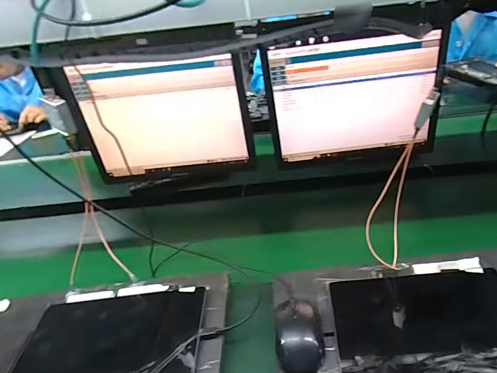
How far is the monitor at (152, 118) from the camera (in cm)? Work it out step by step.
Edges: (52, 79), (240, 62)
Real size ≈ 41.1 cm
Apparent size = √((240 − 52)² + (79 − 62)²) = 189 px
Focal length ≈ 360 px
Distance from the camera = focal length × real size ÷ apparent size = 360 × 41.1 ÷ 189 = 78.3 cm
